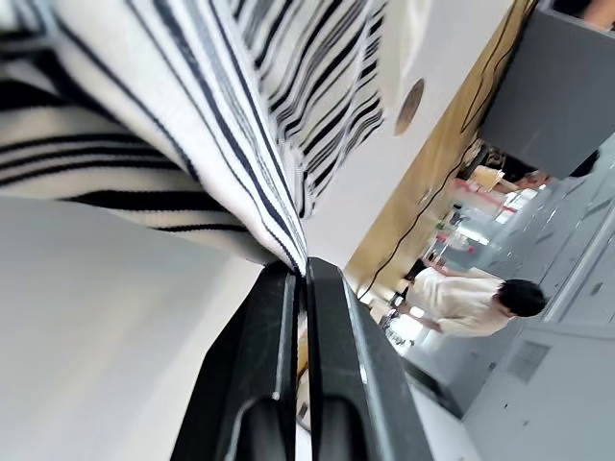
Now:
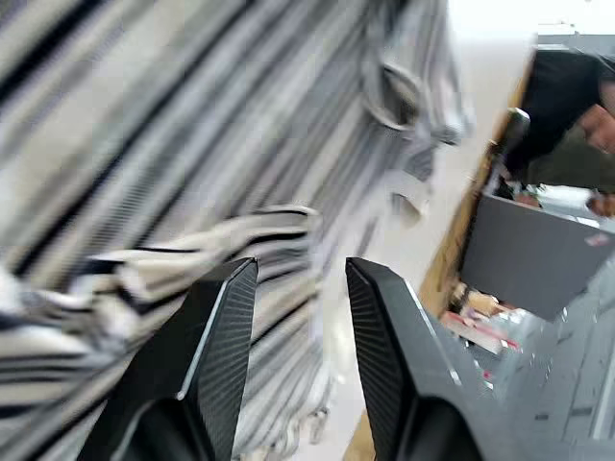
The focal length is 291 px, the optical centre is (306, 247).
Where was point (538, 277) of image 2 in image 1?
[561, 130]
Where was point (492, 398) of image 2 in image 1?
on the gripper
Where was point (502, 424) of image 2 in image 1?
on the gripper
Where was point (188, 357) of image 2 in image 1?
on the gripper
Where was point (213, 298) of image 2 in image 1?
on the gripper
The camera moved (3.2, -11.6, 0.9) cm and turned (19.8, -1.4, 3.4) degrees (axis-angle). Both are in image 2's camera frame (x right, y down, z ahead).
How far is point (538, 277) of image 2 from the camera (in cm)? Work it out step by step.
Same point in image 1: (561, 130)
Lens distortion: small
Corrected for the turn = (561, 130) rotated by (-19.8, 1.4, -3.4) degrees = (548, 221)
Disparity in y = 221 - 277 = -56 px
Pixels from centre = 221 - 247 = -26 px
Depth = (focal length * move down - pixels from centre * move ahead) / disparity = (291 * (-11.6) - (-26) * 0.9) / (-56) = (-3375.6 - (-23.4)) / (-56) = -3352.2 / (-56) = 59.9 cm
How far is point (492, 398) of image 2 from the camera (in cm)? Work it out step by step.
Same point in image 1: it moves with the camera, so can't triangulate
Depth by eye ≈ 5.2 cm
